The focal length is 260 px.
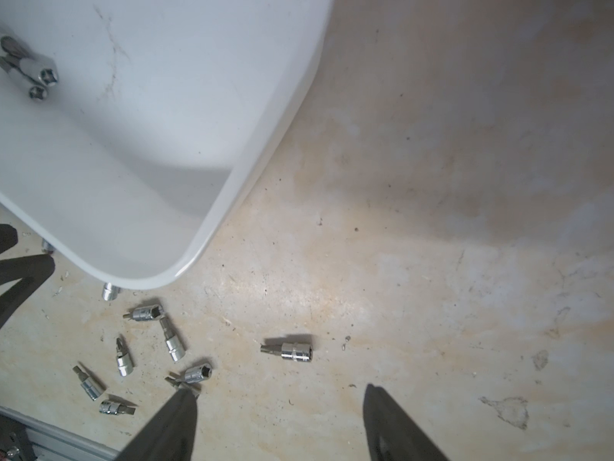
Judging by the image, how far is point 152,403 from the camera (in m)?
0.234

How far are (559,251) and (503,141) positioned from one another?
0.188ft

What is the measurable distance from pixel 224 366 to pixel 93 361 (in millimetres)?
155

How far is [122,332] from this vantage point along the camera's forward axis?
214 millimetres

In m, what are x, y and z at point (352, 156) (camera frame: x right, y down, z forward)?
(0.023, -0.035, 0.141)

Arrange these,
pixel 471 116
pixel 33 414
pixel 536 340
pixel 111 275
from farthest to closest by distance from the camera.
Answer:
pixel 33 414 > pixel 536 340 > pixel 471 116 > pixel 111 275

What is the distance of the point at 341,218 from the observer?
15.0cm

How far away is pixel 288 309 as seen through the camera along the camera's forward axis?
17.4 cm

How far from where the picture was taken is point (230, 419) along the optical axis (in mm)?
216

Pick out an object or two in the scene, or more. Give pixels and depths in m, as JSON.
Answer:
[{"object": "white storage box", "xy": [212, 223], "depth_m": 0.093}]

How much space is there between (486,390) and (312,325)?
0.357 feet

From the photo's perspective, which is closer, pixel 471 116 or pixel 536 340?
pixel 471 116

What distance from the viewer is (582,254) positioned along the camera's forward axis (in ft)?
0.445

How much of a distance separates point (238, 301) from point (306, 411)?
3.84 inches

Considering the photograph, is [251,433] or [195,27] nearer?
[195,27]

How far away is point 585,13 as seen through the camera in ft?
0.373

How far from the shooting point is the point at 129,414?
0.781ft

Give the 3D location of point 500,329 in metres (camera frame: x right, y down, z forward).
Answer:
(0.105, 0.051, 0.152)
